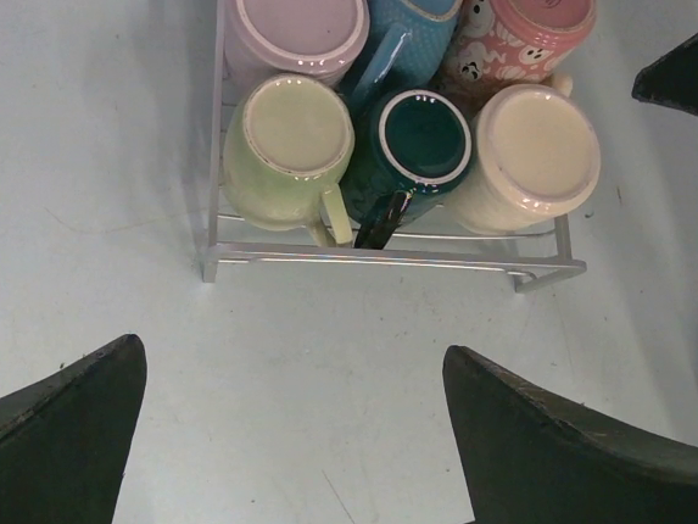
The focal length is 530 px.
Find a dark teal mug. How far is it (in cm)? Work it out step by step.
Position in the image: (413, 140)
Edge pixels: (359, 118), (431, 209)
Size in pixels = √((431 − 359)² + (209 − 118)²) = 116 px
Real size ≈ 8.2 cm
Distance = focal length × real size / size in pixels = 530 × 8.2 / 116 = 37.5 cm
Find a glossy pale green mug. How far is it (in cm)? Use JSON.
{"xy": [291, 133], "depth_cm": 33.8}
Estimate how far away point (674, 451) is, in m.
0.077
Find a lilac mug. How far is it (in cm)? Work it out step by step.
Position in the image: (302, 37)
Edge pixels: (224, 47), (363, 47)
Size in pixels = 363 − 224 = 139 px
Real size ≈ 10.0 cm
Distance = focal length × real size / size in pixels = 530 × 10.0 / 139 = 38.1 cm
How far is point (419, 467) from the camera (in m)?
0.454
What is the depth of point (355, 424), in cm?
44.9
